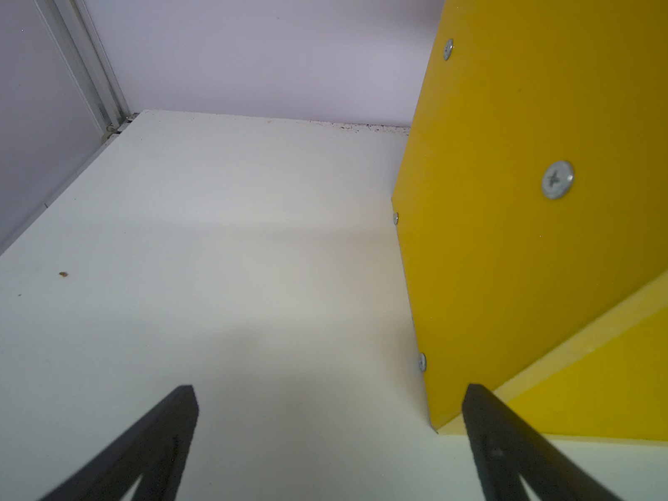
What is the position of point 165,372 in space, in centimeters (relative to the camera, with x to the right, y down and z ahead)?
(-10.3, 6.9, 17.1)

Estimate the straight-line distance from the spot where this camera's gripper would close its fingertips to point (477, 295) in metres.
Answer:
0.078

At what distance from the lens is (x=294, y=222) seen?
0.263 metres

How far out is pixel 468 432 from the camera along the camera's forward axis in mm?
96

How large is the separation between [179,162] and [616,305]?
35.2cm

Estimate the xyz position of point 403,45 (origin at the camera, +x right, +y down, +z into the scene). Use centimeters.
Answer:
(8.8, -24.4, 35.0)

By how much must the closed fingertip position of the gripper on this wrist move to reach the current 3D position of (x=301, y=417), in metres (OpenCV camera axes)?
(-0.017, 0.042, 0.066)

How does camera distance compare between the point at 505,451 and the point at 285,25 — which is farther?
the point at 285,25

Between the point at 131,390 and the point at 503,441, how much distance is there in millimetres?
187

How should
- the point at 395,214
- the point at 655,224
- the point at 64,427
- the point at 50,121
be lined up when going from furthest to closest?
1. the point at 50,121
2. the point at 395,214
3. the point at 64,427
4. the point at 655,224

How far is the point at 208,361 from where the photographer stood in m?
0.177

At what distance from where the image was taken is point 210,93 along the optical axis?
0.388 m

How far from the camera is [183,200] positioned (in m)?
0.268

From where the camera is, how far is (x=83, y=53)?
12.88 inches

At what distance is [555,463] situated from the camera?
64 millimetres

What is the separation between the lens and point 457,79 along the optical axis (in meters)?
0.155

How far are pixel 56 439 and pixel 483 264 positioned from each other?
0.752ft

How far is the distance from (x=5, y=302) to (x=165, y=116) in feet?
0.882

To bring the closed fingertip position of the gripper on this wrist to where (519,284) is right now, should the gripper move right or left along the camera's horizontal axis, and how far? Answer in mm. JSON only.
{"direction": "right", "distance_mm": 68}

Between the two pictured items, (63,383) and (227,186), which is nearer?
(63,383)

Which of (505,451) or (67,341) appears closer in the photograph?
(505,451)

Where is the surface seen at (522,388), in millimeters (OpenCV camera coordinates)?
(72, 49, 110)

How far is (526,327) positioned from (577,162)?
0.168 feet

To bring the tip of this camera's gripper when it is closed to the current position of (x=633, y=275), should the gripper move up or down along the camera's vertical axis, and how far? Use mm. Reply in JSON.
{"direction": "up", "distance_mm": 42}

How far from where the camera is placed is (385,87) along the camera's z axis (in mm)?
383

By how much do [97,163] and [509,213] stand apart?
0.376 meters

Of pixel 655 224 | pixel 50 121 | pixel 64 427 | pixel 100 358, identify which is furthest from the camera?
pixel 50 121
